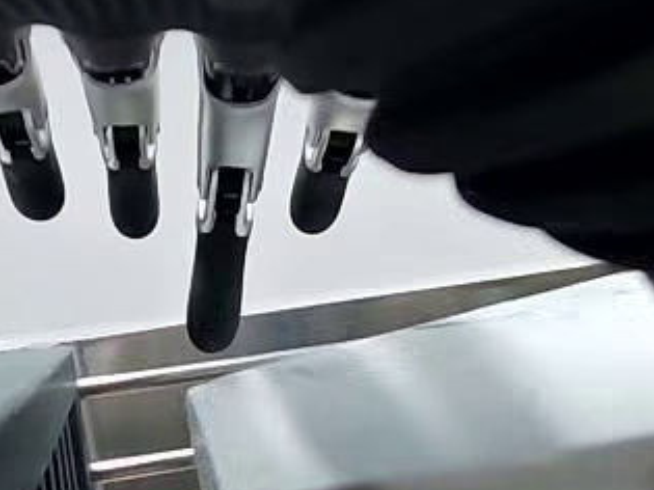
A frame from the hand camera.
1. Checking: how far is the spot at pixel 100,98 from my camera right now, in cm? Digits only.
13.1
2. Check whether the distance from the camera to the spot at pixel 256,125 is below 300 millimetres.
yep
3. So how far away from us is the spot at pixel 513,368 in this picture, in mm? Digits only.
146
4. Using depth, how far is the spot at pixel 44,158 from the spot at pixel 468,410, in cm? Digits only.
11.9
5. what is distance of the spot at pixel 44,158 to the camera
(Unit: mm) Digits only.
157
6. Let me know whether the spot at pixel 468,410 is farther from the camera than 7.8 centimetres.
yep
